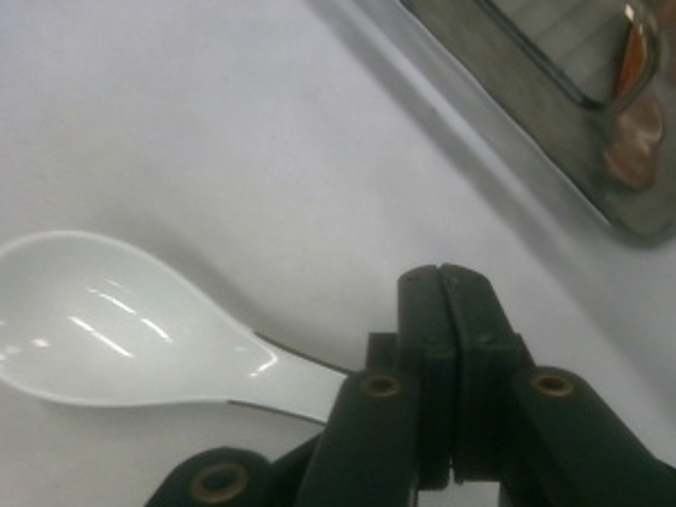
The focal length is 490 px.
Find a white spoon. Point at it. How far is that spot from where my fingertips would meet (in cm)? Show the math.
Where the fingertips would meet: at (433, 300), depth ≈ 11.2 cm
White spoon: at (91, 327), depth ≈ 12.4 cm
Forward = object depth − fingertip depth = 12.4 − 11.2 = 1.2 cm
Right of the fingertips ≈ -8.6 cm
Down from the fingertips ≈ 0.8 cm
Total distance = √(forward² + right² + down²) = √(1.2² + (-8.6)² + 0.8²) = 8.7 cm
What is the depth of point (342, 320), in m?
0.138
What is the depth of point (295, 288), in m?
0.140
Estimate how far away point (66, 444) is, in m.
0.133
